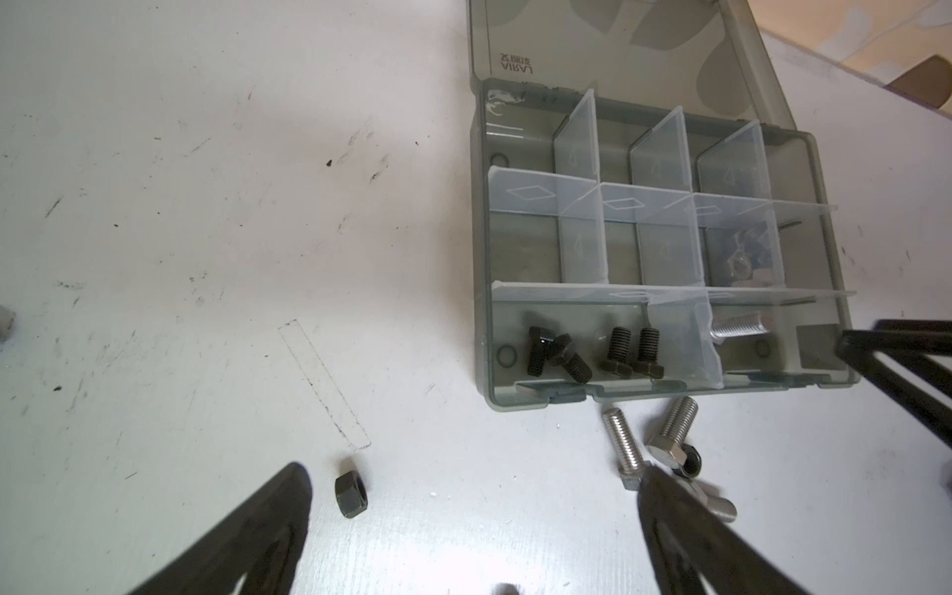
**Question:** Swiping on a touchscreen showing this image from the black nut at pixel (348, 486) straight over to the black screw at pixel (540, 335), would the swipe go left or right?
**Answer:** right

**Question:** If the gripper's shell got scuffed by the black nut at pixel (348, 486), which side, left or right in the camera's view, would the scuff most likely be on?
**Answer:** left

